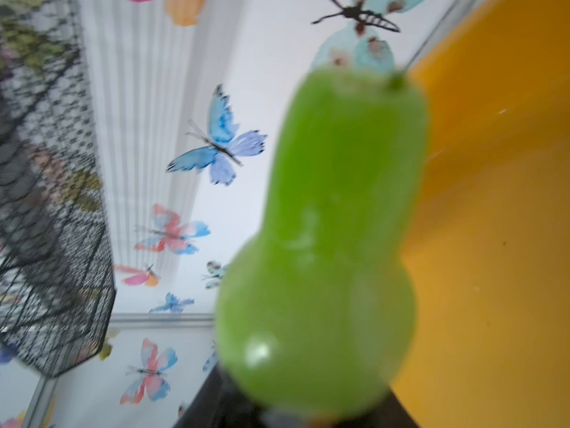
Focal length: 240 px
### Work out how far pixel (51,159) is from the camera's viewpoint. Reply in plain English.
It's 28.5 cm away.

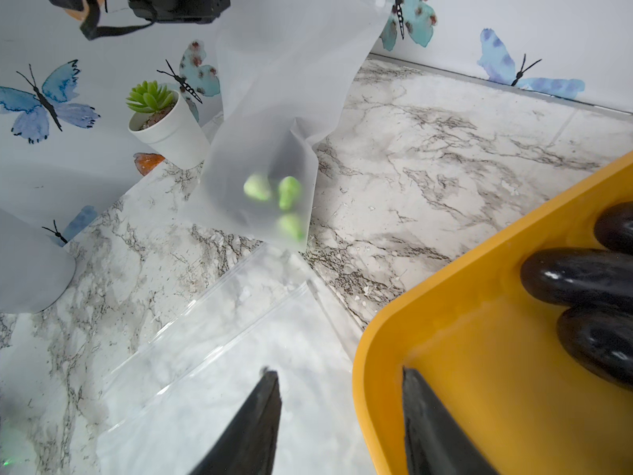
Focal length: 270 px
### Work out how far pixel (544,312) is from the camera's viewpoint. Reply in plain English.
It's 20.1 cm away.

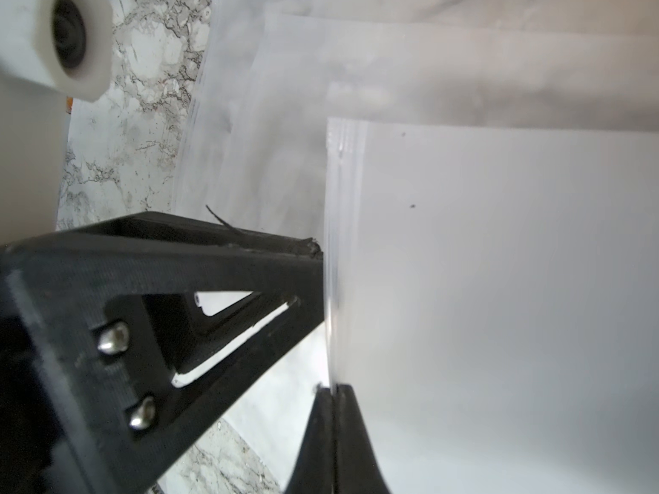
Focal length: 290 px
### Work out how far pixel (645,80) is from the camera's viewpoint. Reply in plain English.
It's 9.4 cm away.

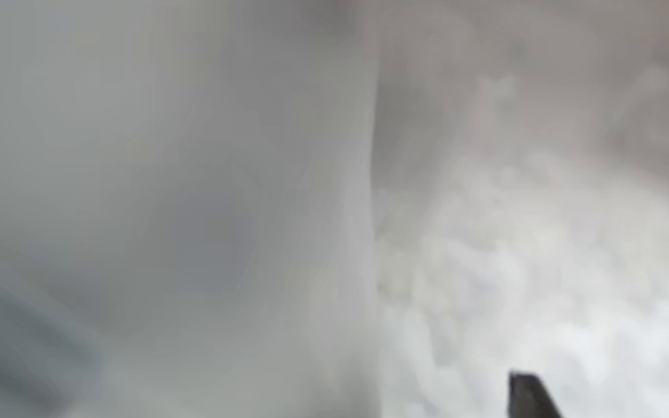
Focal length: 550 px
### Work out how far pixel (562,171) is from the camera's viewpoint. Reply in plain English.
It's 16.1 cm away.

